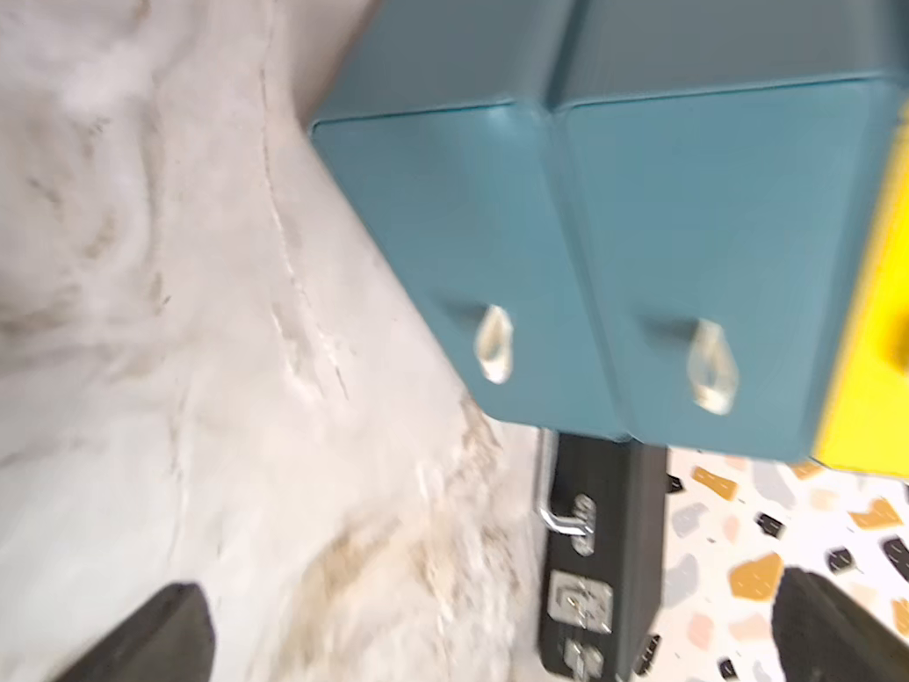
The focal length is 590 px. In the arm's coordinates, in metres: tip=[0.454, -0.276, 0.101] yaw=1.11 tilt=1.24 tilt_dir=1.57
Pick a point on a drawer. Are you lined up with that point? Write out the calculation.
Drawer: pixel (710, 236)
Where the gripper would land if it went straight down: (126, 523)
Offset right in the image: about 0.069 m
Offset up in the image: about 0.057 m
Image right, in the arm's axes = (cos(yaw), sin(yaw)) = (cos(1.11), sin(1.11)) = (0.445, 0.896)
Image up, in the arm's axes = (-sin(yaw), cos(yaw)) = (-0.896, 0.445)
Move = offset right * image right + offset up * image up = 0.069 * (0.445, 0.896) + 0.057 * (-0.896, 0.445) = (-0.020, 0.087) m
Target = tip + move = (0.454, -0.276) + (-0.020, 0.087) = (0.434, -0.189) m
Distance to move = sqrt((-0.020)^2 + 0.087^2) = 0.089 m
Lined up (within 0.02 m)? 0.089 >= 0.02, so no
